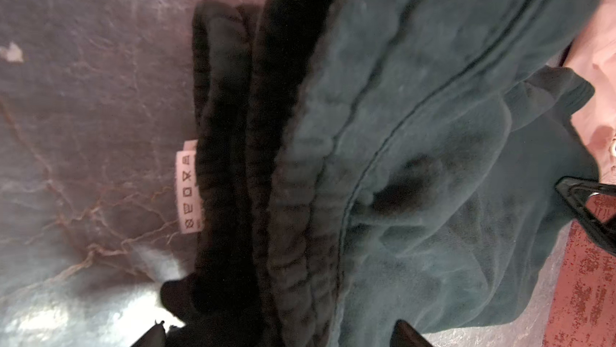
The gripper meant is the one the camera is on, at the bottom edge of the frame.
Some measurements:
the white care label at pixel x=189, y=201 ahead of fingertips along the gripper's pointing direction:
4.5 cm.
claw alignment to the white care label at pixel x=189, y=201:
Left: 4.3 cm; up: 3.2 cm.
